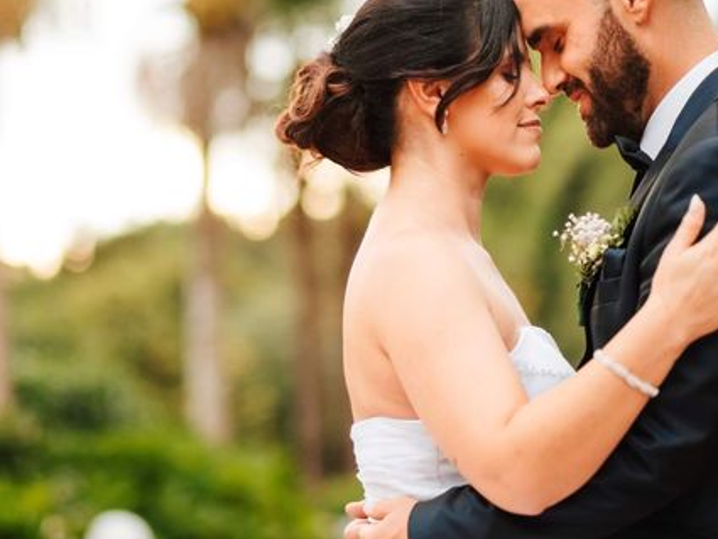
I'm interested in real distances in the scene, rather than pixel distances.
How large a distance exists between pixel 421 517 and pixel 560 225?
27.2 meters

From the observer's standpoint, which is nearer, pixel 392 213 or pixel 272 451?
pixel 392 213

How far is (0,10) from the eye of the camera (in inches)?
418

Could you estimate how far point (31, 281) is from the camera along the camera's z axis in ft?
164

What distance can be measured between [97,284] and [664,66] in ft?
133

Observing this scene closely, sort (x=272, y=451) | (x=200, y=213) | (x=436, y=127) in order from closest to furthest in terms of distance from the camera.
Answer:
(x=436, y=127)
(x=272, y=451)
(x=200, y=213)

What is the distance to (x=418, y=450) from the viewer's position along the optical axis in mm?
2935

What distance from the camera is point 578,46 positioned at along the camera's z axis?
3.00 m

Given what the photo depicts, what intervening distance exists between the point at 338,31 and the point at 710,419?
1.19m

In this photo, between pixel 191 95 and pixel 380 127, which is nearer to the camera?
pixel 380 127

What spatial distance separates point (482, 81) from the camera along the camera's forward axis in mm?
2988

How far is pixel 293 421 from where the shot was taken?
40.2 metres

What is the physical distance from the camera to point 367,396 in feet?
9.86

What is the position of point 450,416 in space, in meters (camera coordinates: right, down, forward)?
(0.17, 0.27, 2.71)

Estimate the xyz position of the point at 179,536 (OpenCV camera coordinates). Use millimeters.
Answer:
(-1152, 1716, 9439)

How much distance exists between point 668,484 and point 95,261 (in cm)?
4908

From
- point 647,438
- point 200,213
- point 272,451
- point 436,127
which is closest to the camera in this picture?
point 647,438

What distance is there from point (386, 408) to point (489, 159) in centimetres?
56

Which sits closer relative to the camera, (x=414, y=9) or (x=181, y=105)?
(x=414, y=9)

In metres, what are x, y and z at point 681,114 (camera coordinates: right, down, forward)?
(0.62, -0.30, 2.84)

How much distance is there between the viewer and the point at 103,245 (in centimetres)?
5158

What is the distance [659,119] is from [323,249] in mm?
42038

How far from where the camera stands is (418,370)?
276 cm
